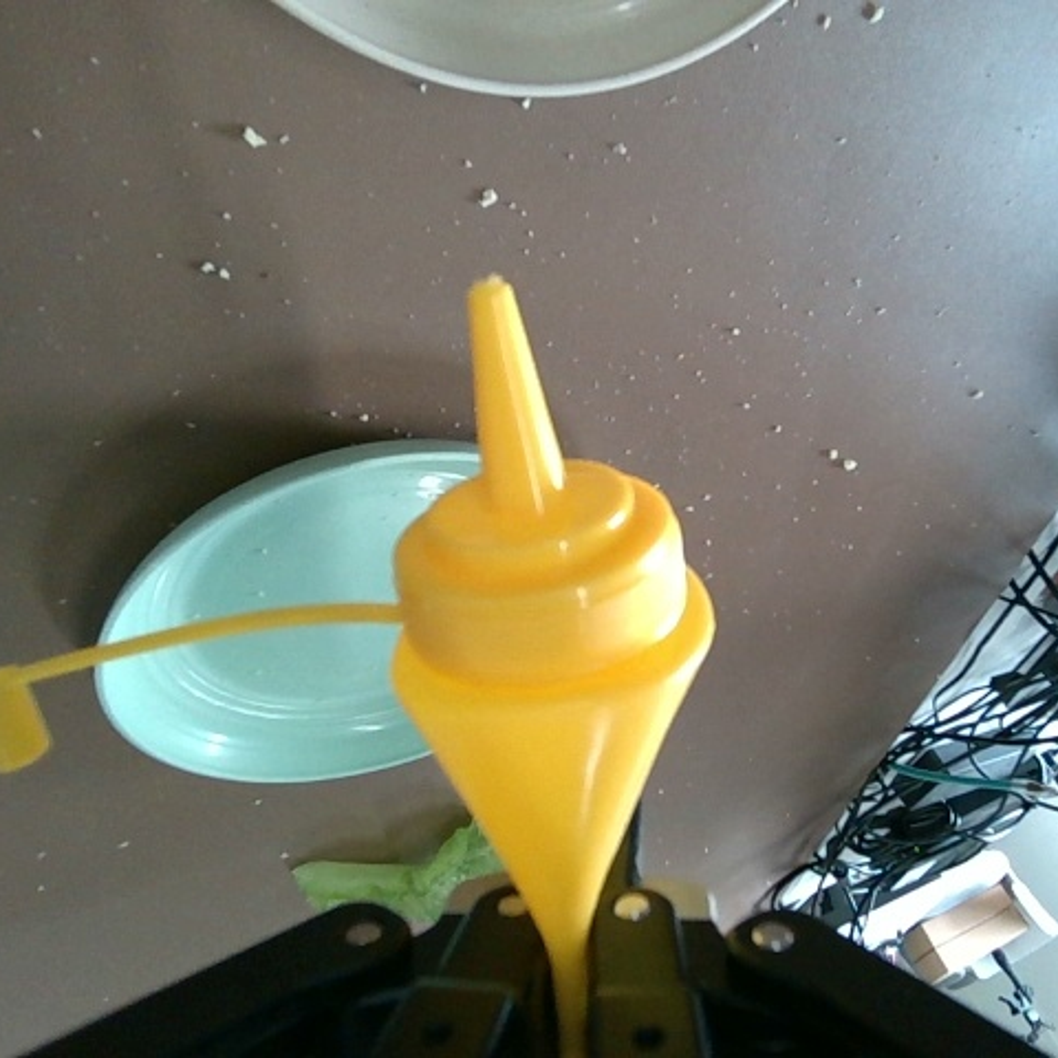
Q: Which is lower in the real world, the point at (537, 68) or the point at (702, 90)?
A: The point at (702, 90)
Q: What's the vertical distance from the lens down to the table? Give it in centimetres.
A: Roughly 23.4 centimeters
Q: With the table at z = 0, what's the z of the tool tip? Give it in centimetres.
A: Roughly 17.8 centimeters
